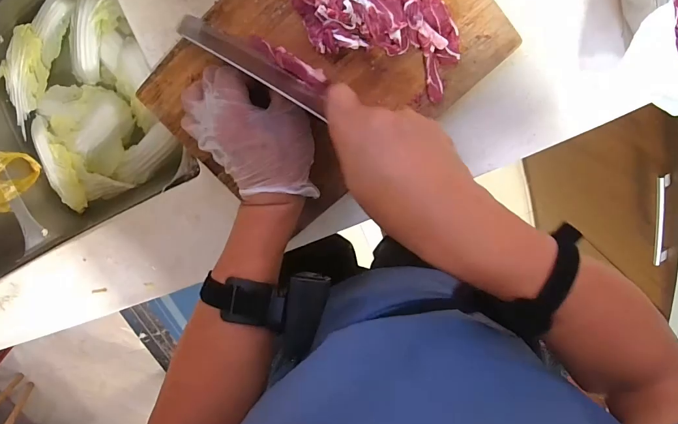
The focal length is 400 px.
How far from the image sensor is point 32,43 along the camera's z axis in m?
0.390

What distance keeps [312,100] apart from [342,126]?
0.067m

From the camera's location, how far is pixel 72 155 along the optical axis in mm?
456

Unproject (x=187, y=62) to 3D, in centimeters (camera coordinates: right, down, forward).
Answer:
(-13.9, -14.1, 33.8)

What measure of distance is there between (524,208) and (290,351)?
128.1 cm

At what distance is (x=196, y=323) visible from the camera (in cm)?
30.6

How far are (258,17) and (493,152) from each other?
0.269 meters

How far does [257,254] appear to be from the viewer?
31.5 centimetres

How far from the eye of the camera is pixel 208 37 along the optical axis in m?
0.308

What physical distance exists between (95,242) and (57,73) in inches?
9.58

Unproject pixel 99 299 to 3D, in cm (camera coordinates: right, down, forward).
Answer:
(-31.1, 11.6, 45.3)

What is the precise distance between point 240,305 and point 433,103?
0.813 feet

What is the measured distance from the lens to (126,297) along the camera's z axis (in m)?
0.456

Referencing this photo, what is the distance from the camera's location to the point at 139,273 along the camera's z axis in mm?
442

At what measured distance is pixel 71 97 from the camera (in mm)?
432

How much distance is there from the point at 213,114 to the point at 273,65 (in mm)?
66

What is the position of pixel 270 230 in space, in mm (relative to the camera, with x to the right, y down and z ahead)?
(-54, 15, 319)

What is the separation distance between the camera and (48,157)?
1.482 ft

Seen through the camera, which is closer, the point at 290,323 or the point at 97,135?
the point at 290,323
